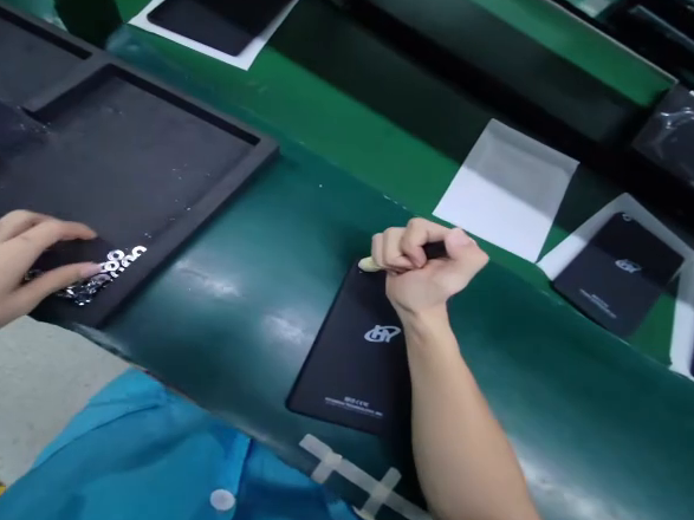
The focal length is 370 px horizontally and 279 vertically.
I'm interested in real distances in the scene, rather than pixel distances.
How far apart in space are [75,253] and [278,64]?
15.35 inches

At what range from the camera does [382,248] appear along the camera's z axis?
320mm

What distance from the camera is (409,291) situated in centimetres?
30.5

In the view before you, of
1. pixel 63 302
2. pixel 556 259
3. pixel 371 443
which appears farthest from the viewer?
pixel 556 259

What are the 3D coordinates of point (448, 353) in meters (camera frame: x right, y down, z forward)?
(0.083, 0.102, 0.331)

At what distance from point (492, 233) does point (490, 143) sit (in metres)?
0.17

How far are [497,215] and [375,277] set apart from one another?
20.9 centimetres

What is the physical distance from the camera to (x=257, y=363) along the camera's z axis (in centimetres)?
36.2

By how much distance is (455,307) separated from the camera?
17.84 inches

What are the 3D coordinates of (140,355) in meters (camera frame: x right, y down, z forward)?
(-0.191, 0.116, 0.330)

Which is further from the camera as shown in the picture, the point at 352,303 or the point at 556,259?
the point at 556,259

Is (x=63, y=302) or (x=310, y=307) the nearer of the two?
(x=63, y=302)

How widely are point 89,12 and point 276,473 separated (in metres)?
0.62

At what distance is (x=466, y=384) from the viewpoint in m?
0.33

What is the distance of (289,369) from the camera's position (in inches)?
14.51

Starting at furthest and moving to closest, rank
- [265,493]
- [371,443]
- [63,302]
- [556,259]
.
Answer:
[556,259] → [371,443] → [265,493] → [63,302]

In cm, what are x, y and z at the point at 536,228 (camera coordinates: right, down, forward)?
(24.7, -5.7, 51.6)

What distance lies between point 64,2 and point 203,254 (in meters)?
0.35

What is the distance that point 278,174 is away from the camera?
0.40 meters

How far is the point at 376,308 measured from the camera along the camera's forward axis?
404 millimetres

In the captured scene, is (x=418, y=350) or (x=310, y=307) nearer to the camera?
(x=418, y=350)

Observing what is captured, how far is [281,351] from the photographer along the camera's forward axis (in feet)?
1.21

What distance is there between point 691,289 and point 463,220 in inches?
14.51
